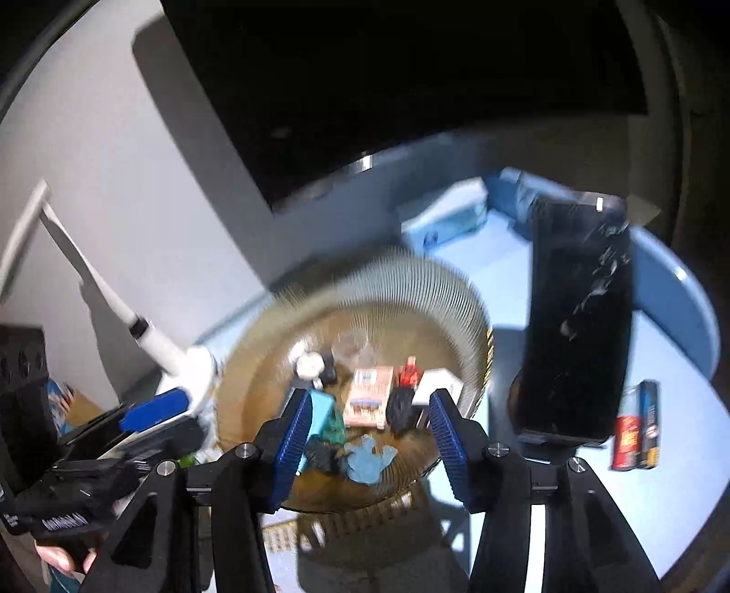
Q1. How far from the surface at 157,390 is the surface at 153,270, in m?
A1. 0.250 meters.

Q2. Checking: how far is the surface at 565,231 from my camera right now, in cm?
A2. 14.5 centimeters.

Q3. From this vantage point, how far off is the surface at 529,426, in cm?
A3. 15.5 centimeters.

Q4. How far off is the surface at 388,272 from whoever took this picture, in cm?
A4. 32.4 centimeters.

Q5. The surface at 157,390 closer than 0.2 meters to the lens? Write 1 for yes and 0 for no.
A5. 0

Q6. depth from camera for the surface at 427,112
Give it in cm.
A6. 26.0 centimeters.

